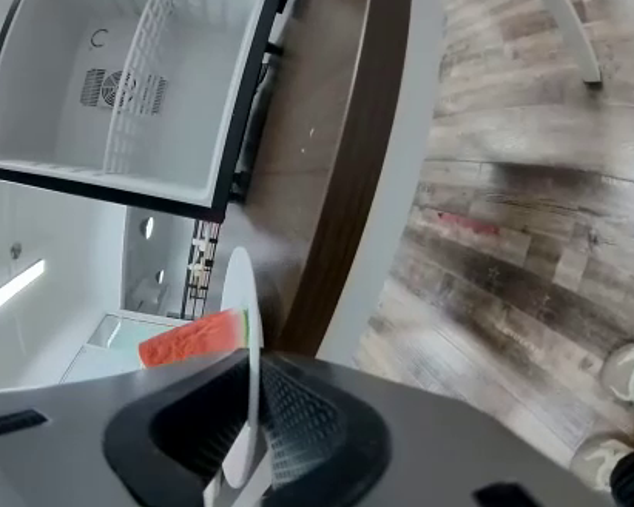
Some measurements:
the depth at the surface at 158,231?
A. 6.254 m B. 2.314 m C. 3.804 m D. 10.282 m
C.
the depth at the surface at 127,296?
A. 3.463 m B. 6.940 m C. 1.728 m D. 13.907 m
A.
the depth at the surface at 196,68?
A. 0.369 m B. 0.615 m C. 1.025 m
A.
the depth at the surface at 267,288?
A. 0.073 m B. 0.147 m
B.
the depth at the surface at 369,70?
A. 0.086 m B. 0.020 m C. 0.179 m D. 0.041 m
A.
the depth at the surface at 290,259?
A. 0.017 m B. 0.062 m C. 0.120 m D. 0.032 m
C.
